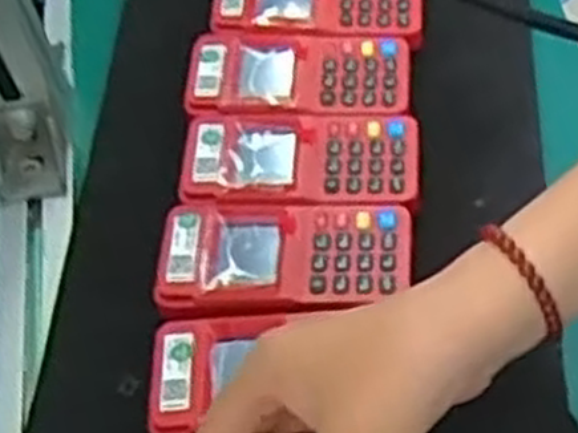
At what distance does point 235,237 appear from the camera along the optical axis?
21.38 inches

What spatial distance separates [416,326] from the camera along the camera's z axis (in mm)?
389

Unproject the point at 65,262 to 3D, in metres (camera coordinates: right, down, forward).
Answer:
(-0.109, 0.024, 0.573)

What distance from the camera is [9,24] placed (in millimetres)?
597

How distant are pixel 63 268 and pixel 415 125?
0.19m

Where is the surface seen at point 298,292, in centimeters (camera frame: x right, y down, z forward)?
(0.6, 3.7, 51.9)

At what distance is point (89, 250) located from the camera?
1.895 ft

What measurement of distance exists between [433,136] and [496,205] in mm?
50

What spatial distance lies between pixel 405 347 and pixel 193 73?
0.899 ft

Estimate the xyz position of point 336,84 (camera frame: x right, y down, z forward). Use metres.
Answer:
(0.028, -0.073, 0.597)

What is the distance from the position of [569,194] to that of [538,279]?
0.121 feet

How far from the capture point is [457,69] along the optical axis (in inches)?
23.94

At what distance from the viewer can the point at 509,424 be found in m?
0.44

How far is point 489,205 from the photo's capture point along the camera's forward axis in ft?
1.83

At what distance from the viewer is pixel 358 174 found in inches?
22.03

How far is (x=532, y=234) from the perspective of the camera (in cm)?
38.6
